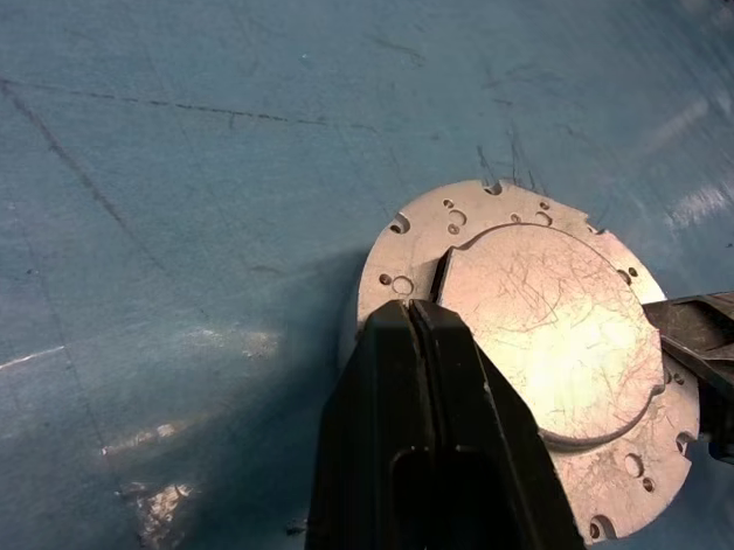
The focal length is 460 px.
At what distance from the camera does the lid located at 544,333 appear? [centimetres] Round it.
11
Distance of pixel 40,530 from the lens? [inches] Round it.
3
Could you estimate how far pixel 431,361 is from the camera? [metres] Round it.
0.07
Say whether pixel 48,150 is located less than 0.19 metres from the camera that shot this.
yes
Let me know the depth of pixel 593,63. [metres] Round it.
0.33
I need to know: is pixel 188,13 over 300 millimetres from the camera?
no
